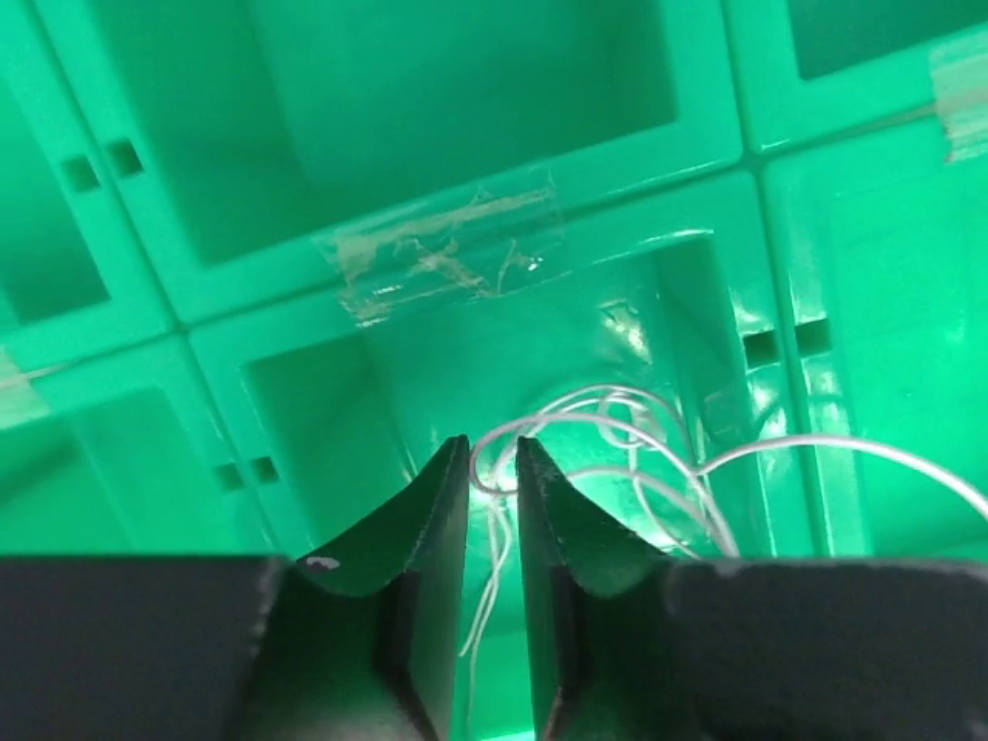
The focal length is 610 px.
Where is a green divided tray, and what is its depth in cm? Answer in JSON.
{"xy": [258, 124], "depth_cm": 16.7}
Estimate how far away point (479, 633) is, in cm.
23.3
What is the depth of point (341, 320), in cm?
12.5
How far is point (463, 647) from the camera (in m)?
0.23
